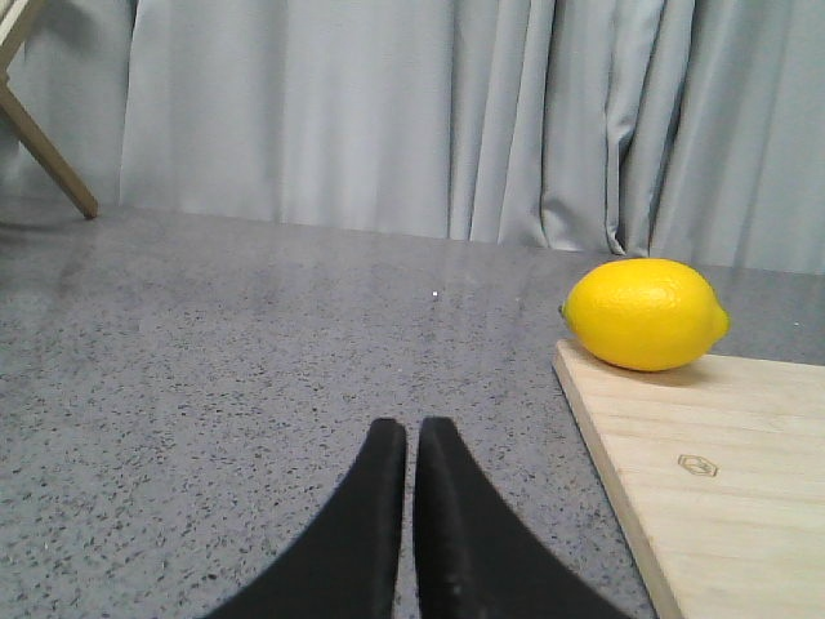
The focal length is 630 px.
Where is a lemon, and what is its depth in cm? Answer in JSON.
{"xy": [649, 315], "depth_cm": 35.4}
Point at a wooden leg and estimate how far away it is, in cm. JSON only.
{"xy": [30, 134], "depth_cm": 54.6}
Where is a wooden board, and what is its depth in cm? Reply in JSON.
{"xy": [705, 448], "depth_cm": 30.9}
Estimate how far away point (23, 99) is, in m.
0.68
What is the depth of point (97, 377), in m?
0.36
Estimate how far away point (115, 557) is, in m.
0.23
